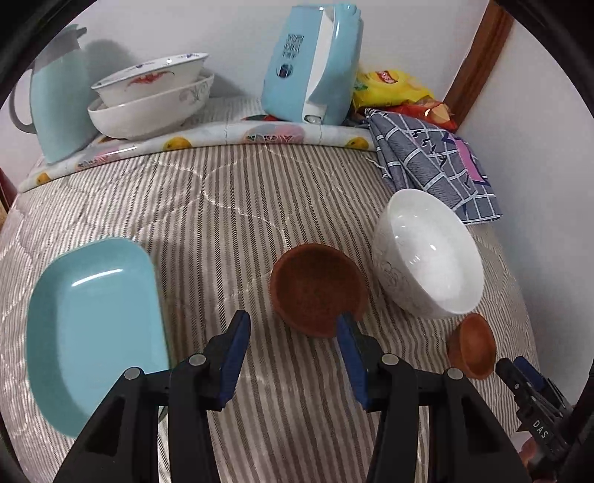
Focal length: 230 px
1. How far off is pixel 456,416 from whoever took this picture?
about 1.7 in
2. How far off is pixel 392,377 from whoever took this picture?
about 2.5 in
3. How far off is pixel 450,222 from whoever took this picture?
about 7.6 in
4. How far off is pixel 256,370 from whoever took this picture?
about 5.8 in
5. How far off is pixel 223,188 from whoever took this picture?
about 8.7 in
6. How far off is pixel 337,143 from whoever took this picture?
about 11.2 in
